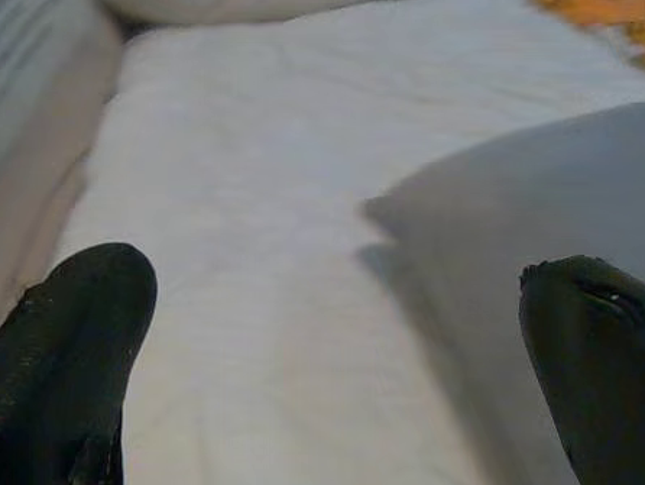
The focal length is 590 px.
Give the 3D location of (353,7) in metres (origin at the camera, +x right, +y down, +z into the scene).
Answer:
(0.052, -0.399, 1.001)

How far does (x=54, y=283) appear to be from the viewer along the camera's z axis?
0.081m

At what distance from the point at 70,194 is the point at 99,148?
0.106 m

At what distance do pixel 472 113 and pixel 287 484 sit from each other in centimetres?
50.3

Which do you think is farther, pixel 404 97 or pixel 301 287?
pixel 404 97

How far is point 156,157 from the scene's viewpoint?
64.6 centimetres

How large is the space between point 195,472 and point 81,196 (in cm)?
35.3

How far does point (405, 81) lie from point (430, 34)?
16.3 centimetres

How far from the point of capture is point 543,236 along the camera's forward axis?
30.2cm

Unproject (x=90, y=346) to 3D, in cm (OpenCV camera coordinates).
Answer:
(-2.9, 1.3, 7.2)

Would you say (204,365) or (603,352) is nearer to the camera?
(603,352)

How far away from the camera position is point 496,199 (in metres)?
0.340

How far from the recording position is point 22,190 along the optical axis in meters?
0.535

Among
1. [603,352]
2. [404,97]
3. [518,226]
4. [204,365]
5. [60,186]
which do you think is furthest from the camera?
[404,97]

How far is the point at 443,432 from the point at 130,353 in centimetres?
29.8

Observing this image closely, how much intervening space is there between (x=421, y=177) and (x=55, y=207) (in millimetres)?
360

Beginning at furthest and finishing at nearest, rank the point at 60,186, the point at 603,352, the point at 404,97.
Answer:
1. the point at 404,97
2. the point at 60,186
3. the point at 603,352

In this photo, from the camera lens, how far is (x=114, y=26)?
94.4 centimetres

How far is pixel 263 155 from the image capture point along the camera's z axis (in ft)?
2.085

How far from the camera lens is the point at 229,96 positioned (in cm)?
76.8

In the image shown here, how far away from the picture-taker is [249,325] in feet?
1.407

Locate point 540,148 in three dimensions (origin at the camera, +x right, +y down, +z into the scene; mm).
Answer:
(130, -56, 360)

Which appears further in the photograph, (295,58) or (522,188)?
(295,58)
